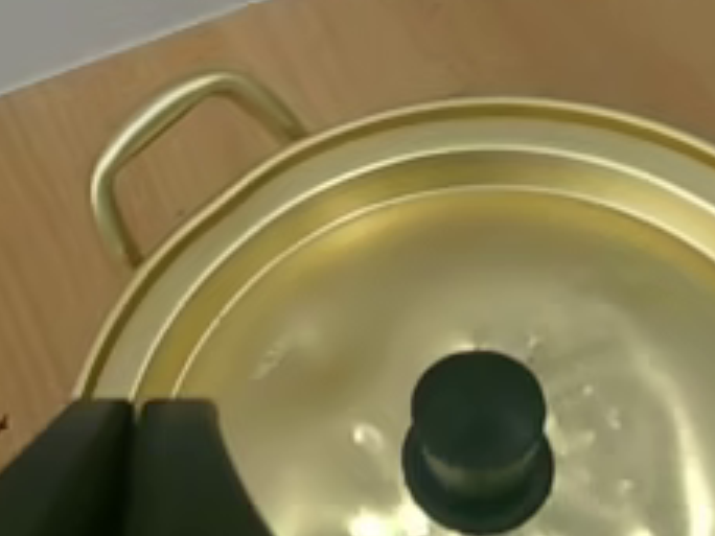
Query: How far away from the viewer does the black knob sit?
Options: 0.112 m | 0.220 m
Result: 0.220 m
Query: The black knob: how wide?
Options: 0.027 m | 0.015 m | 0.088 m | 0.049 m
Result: 0.027 m
